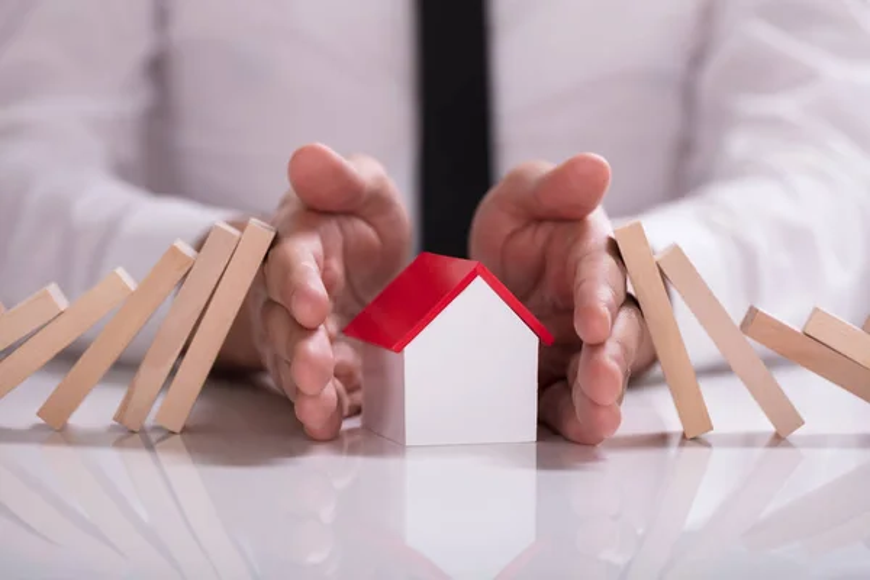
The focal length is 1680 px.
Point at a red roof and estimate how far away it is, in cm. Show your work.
Location: (427, 300)
Endpoints: (345, 328), (503, 286)
Span in the image = √((503 - 345)² + (328 - 286)²) = 163 px
Actual span ≈ 5.9 cm
Depth = focal length · actual span / span in the image = 1680 · 5.9 / 163 = 60.8 cm
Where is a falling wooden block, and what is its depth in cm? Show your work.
Location: (664, 329)
Endpoints: (627, 225), (702, 434)
Span in the image = √((702 - 627)² + (434 - 225)²) = 222 px
Actual span ≈ 7.9 cm
Depth = focal length · actual span / span in the image = 1680 · 7.9 / 222 = 59.8 cm
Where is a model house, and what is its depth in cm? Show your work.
Location: (448, 357)
Endpoints: (393, 280), (512, 441)
Span in the image = √((512 - 393)² + (441 - 280)²) = 200 px
Actual span ≈ 7.0 cm
Depth = focal length · actual span / span in the image = 1680 · 7.0 / 200 = 58.8 cm
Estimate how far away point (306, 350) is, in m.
0.557
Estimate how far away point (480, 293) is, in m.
0.587
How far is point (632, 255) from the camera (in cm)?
59.1
